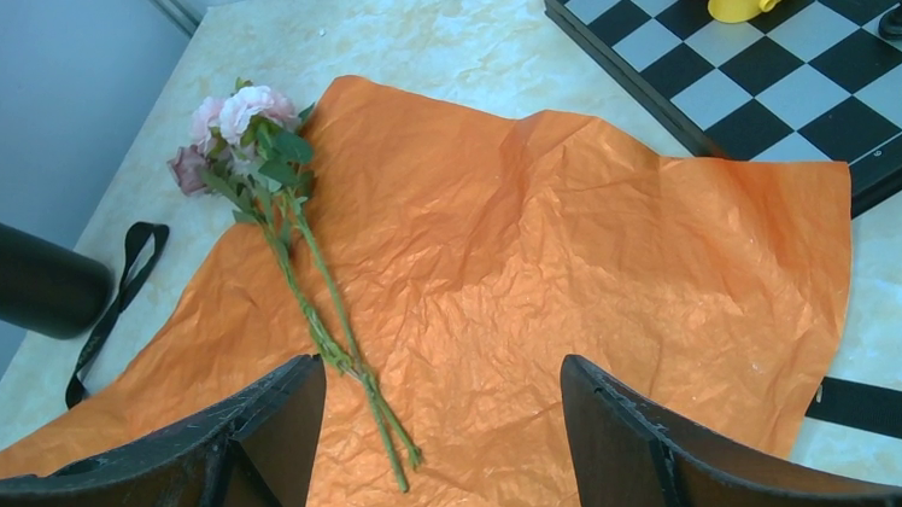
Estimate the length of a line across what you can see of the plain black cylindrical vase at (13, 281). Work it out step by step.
True size ~ 9.1 cm
Endpoints: (0, 318), (31, 235)
Apparent size = sqrt((31 - 0)**2 + (318 - 235)**2) = 89 px
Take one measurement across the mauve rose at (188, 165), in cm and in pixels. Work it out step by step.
True size ~ 4.9 cm
Endpoints: (180, 149), (200, 190)
Apparent size = sqrt((200 - 180)**2 + (190 - 149)**2) = 46 px
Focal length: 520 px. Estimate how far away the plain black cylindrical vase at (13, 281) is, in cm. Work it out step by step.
Depth = focal length * true size / apparent size = 520 * 9.1 / 89 = 53.2 cm
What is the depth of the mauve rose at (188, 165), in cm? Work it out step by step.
Depth = focal length * true size / apparent size = 520 * 4.9 / 46 = 55.4 cm
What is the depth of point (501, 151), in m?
0.44
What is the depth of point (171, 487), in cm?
6.9
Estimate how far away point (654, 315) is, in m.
0.32
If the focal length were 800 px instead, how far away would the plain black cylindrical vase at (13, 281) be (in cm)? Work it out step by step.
Depth = focal length * true size / apparent size = 800 * 9.1 / 89 = 81.8 cm
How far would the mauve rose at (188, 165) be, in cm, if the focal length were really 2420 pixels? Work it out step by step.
Depth = focal length * true size / apparent size = 2420 * 4.9 / 46 = 257.8 cm
